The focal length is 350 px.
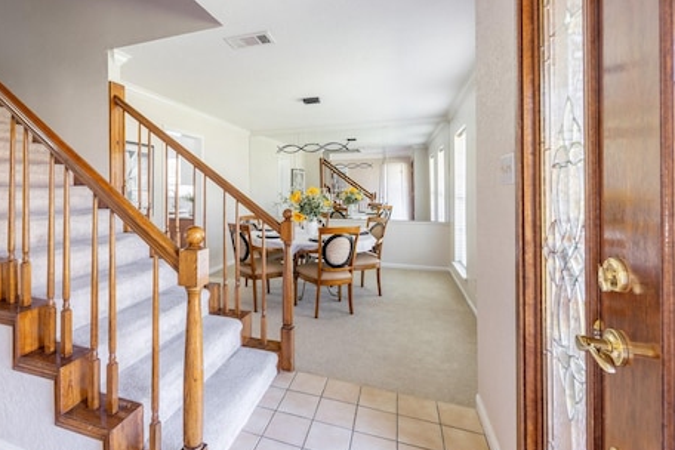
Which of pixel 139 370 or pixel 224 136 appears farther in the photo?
pixel 224 136

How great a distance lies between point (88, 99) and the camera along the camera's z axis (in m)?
2.65

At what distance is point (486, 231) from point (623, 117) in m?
1.11

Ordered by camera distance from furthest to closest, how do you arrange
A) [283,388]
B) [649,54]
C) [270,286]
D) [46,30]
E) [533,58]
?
[270,286] → [46,30] → [283,388] → [533,58] → [649,54]

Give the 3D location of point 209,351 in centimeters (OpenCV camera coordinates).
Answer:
(-75, 72, 193)

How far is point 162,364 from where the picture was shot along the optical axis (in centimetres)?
168

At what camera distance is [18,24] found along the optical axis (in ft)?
9.28

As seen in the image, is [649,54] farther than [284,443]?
No

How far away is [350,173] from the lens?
645 centimetres

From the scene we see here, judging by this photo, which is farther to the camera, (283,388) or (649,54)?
(283,388)

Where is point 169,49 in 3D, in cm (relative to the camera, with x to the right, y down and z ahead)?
(-142, -147, 274)

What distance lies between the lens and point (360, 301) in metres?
4.03

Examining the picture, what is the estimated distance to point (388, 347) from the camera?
2878mm

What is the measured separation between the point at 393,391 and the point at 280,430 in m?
0.77

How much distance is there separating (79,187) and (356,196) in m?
3.40

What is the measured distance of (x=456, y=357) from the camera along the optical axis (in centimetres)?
277

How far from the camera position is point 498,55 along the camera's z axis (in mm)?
1577

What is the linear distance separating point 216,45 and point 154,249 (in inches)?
85.4

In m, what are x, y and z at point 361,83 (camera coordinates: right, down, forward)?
(0.24, -1.56, 3.86)

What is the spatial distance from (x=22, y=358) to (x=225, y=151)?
4.53 m

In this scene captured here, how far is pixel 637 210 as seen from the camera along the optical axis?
0.71 meters

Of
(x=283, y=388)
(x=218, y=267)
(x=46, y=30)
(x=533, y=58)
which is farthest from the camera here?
(x=218, y=267)

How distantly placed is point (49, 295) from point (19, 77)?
276 cm
